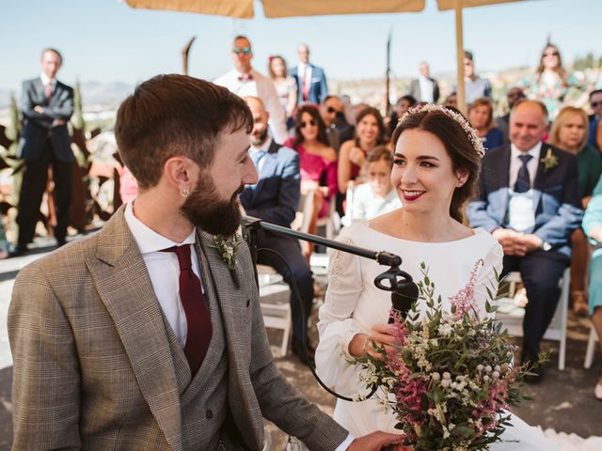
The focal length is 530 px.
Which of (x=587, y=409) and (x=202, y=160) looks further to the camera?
(x=587, y=409)

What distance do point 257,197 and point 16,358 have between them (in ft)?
10.4

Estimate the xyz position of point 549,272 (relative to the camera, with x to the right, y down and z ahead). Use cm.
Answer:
(180, 34, 384)

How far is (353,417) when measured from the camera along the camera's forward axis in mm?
2166

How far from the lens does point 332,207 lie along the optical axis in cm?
571

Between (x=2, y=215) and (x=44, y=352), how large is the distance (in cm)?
726

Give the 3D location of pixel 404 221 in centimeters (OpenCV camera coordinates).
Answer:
(45, -2, 232)

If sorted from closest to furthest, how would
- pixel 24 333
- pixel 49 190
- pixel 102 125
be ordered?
1. pixel 24 333
2. pixel 49 190
3. pixel 102 125

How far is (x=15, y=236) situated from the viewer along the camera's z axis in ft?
24.4

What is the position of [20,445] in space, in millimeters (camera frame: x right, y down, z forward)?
(-702, 551, 1331)

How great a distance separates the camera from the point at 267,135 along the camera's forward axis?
183 inches

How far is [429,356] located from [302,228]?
356 cm

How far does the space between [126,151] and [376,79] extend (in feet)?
55.6

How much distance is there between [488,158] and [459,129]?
89.9 inches

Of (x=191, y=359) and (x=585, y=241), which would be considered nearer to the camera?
(x=191, y=359)

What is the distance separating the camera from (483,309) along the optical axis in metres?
2.21

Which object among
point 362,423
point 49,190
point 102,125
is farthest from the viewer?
point 102,125

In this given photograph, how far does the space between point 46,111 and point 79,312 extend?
633cm

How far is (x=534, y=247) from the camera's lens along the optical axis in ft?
13.0

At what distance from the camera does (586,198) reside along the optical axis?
5.08 meters

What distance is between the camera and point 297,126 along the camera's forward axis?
19.9 ft

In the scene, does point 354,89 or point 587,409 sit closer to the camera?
point 587,409

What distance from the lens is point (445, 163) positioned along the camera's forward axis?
2.21 m
